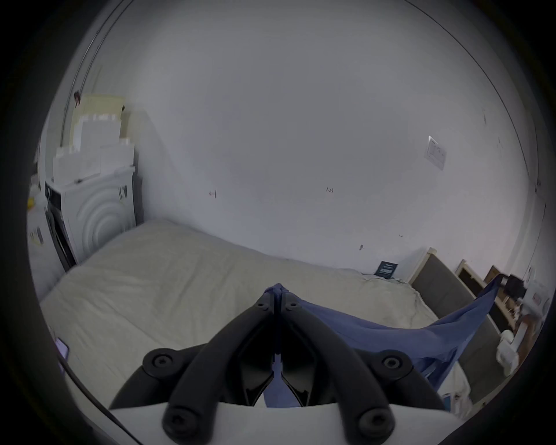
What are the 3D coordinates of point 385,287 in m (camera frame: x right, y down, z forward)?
(0.696, 0.422, 0.879)

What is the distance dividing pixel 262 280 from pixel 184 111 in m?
1.056

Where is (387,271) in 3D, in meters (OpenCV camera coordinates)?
(0.815, 0.365, 1.030)

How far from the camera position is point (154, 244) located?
72.5 centimetres

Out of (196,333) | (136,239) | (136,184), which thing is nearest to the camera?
(196,333)

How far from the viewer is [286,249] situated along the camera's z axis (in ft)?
3.305

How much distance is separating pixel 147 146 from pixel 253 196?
849 millimetres

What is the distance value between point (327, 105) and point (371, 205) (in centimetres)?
60.8

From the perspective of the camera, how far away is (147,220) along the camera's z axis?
1.017 m

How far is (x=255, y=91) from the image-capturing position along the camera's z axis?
67.2 cm

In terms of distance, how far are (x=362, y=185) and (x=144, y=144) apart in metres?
1.430

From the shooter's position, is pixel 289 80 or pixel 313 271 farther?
pixel 313 271

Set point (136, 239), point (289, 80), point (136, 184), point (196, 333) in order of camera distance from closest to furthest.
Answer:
point (196, 333) → point (289, 80) → point (136, 239) → point (136, 184)

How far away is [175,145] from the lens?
80.2cm

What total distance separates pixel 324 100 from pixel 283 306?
924mm

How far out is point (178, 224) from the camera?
997 millimetres

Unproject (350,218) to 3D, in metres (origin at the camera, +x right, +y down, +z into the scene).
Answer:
(0.423, -0.025, 0.906)

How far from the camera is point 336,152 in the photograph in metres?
0.773

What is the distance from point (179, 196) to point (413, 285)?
1796 millimetres

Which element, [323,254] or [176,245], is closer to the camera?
[176,245]

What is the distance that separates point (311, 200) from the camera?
2.895ft

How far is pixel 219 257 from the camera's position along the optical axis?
0.833 m

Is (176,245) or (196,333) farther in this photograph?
(176,245)
